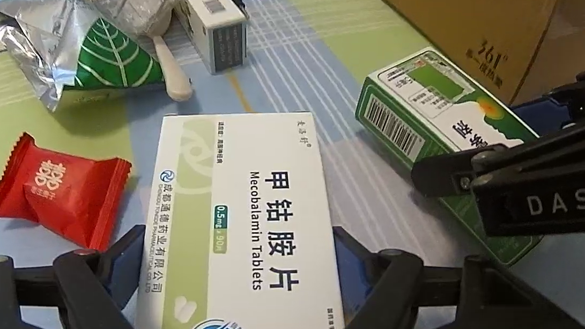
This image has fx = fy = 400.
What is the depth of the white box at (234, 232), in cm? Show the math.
Physical size ≈ 6.5 cm
Endpoints: (146, 232), (331, 233)
Apparent size = √((331 − 146)² + (233 − 232)²) = 185 px
Distance = focal length × physical size / apparent size = 400 × 6.5 / 185 = 14.1 cm
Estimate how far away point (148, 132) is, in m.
0.217
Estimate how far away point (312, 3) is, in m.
0.311
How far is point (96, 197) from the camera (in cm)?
17.1
